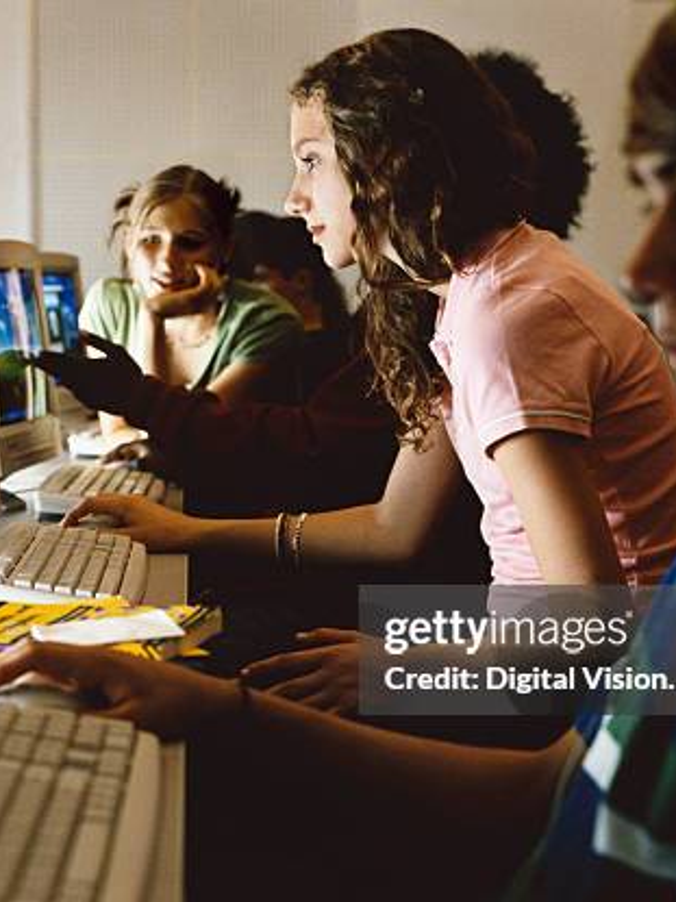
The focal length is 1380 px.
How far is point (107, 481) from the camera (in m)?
2.672
